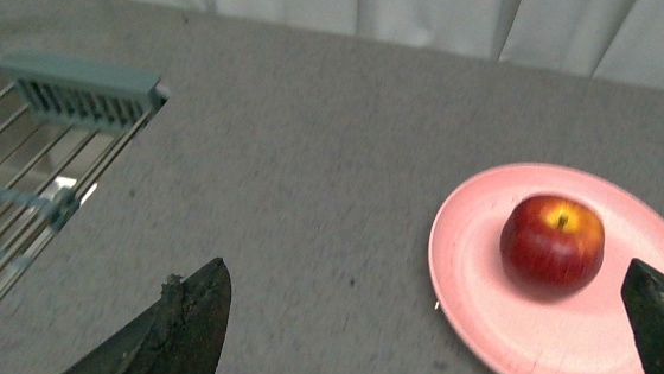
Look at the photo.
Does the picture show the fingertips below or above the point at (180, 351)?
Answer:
above
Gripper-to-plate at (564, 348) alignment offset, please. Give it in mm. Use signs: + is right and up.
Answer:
133, -219
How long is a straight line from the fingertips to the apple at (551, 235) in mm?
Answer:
264
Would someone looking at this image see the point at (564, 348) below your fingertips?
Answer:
yes
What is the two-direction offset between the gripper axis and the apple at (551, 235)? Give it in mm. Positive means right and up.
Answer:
115, -132
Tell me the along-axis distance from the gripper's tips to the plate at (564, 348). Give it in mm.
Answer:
171
